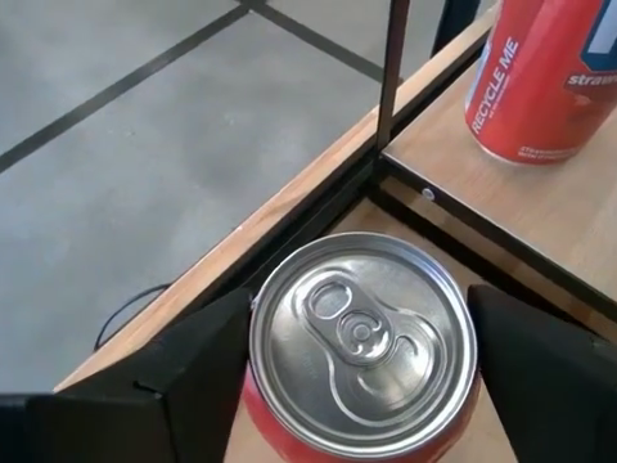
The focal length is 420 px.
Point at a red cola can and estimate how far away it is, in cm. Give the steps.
Pixel: (363, 381)
Endpoints: (250, 347), (476, 347)
Size in the image = 476 - 250 = 226 px
Physical size ≈ 5.1 cm
Distance from the camera = focal length × physical size / size in the image = 420 × 5.1 / 226 = 9.5 cm
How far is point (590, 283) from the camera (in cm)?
17.2
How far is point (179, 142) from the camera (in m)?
1.375
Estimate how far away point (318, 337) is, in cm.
9.6
